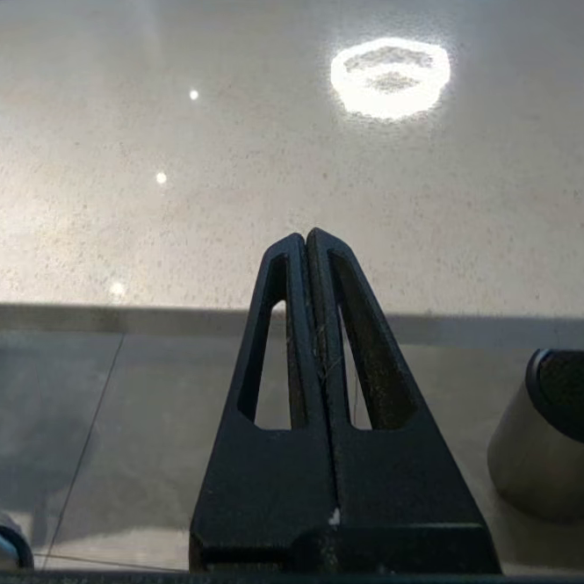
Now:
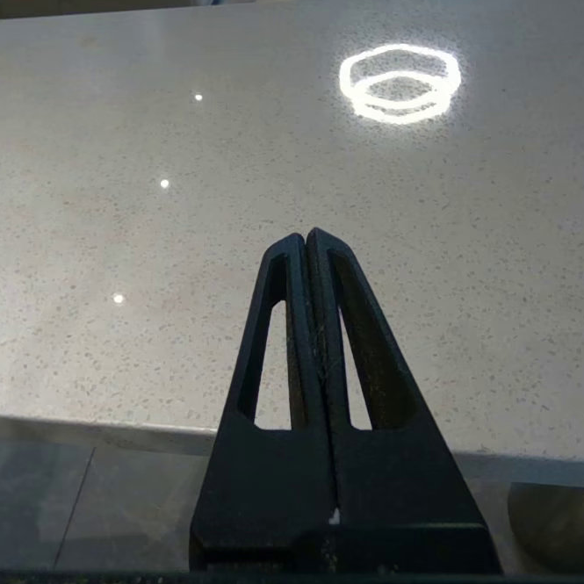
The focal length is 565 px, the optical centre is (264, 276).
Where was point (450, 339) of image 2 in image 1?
[406, 235]
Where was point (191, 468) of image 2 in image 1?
[188, 430]
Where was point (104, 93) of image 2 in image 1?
[109, 56]
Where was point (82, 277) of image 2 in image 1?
[93, 199]
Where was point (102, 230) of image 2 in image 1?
[110, 163]
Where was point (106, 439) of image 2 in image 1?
[116, 320]
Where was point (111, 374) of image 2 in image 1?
[120, 269]
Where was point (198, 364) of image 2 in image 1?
[193, 259]
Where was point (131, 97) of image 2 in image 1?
[133, 60]
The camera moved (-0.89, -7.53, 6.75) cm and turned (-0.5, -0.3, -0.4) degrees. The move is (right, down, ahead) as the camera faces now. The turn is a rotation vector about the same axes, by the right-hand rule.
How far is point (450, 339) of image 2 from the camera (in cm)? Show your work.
Match in image 1: (406, 235)
Lens distortion: small
Without the rotation = (406, 235) rotated by (0.5, 0.3, 0.4) degrees = (410, 231)
Parallax in y = 231 - 339 = -108 px
Pixels from centre = 231 - 276 = -45 px
Depth = (focal length * move down - pixels from centre * move ahead) / parallax = (565 * (-7.53) - (-45) * 6.75) / (-108) = (-4254.45 - (-303.75)) / (-108) = -3950.7 / (-108) = 36.6 cm
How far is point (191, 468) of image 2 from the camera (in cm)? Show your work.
Match in image 1: (188, 430)
Lens distortion: small
Without the rotation = (188, 430) rotated by (0.5, 0.3, 0.4) degrees = (190, 424)
Parallax in y = 424 - 468 = -44 px
Pixels from centre = 424 - 276 = 148 px
Depth = (focal length * move down - pixels from centre * move ahead) / parallax = (565 * (-7.53) - 148 * 6.75) / (-44) = (-4254.45 - 999) / (-44) = -5253.45 / (-44) = 119.4 cm
